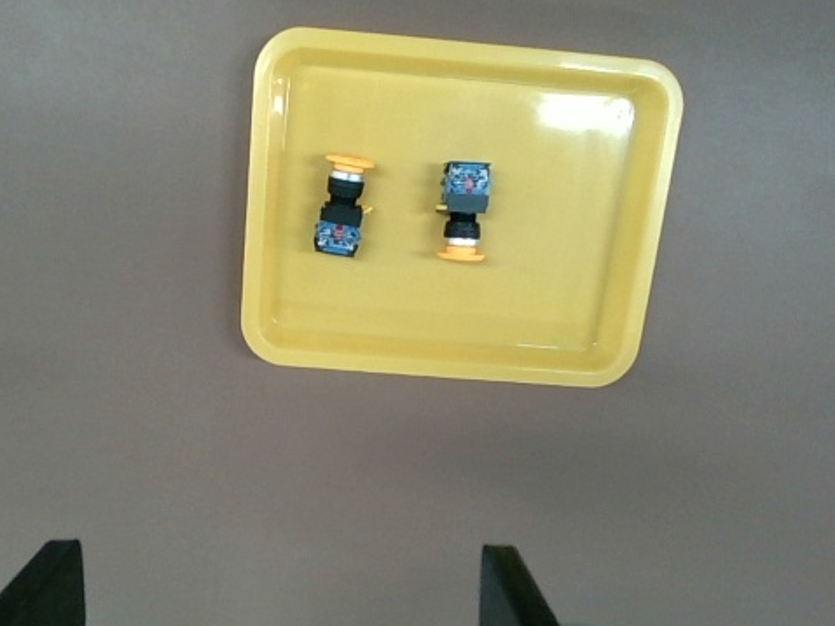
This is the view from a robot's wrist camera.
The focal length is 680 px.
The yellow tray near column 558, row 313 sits 59 cm from the camera.
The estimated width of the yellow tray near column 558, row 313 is 33 cm.
